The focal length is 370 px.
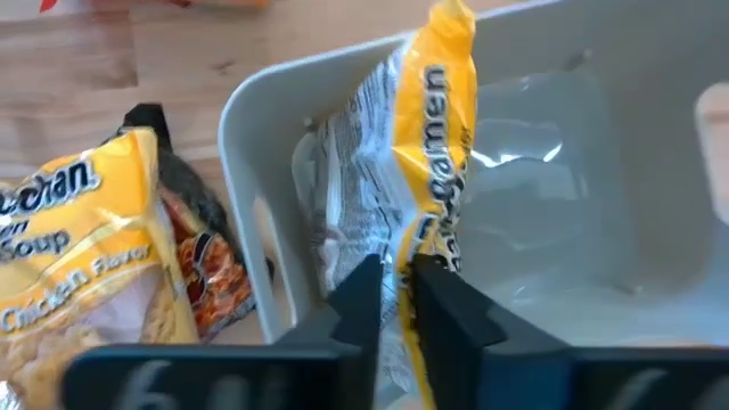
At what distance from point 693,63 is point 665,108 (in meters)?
0.028

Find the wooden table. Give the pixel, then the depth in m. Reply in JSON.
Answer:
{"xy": [103, 57], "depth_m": 0.206}

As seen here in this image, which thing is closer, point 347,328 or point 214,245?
point 347,328

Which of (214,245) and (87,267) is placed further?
(214,245)

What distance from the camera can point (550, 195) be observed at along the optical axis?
0.205 metres

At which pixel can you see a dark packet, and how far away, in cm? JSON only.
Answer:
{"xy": [205, 268], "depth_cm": 17.5}

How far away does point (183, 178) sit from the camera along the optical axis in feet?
0.629

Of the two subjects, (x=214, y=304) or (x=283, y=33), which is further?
(x=283, y=33)

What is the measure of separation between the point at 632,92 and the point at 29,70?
340 millimetres

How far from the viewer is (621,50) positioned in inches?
7.96

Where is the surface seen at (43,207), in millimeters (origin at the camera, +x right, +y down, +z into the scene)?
(-130, 0, 147)

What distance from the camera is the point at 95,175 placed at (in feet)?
0.478

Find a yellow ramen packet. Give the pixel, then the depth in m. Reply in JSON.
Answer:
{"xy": [439, 171], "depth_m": 0.093}

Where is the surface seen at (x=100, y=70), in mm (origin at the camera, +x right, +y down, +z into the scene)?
(-151, -78, 207)

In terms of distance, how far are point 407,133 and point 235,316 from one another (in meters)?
0.133

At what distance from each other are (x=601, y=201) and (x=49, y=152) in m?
0.315

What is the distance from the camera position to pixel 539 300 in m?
0.209

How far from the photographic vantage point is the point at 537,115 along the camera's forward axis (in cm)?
20.3

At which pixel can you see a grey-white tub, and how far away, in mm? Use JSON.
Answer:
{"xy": [246, 125], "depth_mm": 130}

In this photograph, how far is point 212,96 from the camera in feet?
0.678

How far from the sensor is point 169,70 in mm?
206
